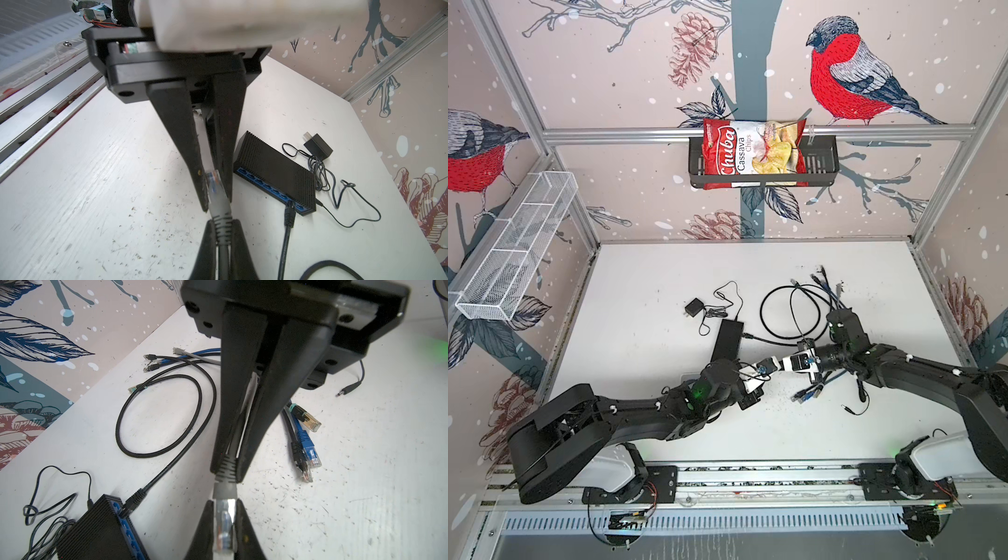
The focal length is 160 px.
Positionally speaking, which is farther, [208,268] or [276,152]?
[276,152]

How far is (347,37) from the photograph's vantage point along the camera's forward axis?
21.79 inches

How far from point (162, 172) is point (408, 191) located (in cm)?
64.5

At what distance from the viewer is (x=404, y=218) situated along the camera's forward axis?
0.360 m

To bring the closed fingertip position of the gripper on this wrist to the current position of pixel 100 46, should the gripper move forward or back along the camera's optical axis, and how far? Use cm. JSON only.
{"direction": "back", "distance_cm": 1.7}

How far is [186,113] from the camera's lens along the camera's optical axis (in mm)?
87

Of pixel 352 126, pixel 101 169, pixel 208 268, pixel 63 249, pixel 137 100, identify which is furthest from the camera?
pixel 352 126

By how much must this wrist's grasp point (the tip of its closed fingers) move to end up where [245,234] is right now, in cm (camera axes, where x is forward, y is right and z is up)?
(10.7, 2.9, -6.6)

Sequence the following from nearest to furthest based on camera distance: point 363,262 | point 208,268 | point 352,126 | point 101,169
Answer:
point 208,268, point 101,169, point 363,262, point 352,126

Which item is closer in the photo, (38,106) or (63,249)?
(63,249)

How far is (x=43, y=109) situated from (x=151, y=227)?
185 millimetres

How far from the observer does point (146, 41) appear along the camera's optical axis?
0.270 ft

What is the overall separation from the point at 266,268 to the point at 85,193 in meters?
0.218

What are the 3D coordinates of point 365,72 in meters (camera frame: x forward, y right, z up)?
(0.625, 0.566, 0.244)

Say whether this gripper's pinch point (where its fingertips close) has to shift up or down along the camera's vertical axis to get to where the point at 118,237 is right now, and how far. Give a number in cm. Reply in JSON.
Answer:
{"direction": "down", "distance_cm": 4.1}

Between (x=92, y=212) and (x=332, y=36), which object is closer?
(x=92, y=212)

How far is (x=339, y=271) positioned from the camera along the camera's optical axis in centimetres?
22.5

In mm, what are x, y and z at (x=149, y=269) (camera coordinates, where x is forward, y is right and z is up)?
(149, -70, -118)

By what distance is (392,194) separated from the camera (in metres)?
0.397

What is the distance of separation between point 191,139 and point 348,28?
722 millimetres

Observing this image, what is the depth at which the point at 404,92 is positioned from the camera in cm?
52.6

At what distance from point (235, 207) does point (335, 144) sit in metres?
0.356

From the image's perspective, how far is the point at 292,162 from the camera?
0.271m

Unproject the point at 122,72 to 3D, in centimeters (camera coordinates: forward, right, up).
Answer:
(7.6, -4.8, 2.9)

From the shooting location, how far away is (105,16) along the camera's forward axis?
296 mm

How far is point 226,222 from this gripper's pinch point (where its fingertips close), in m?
0.007

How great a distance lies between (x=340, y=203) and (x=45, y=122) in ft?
1.556
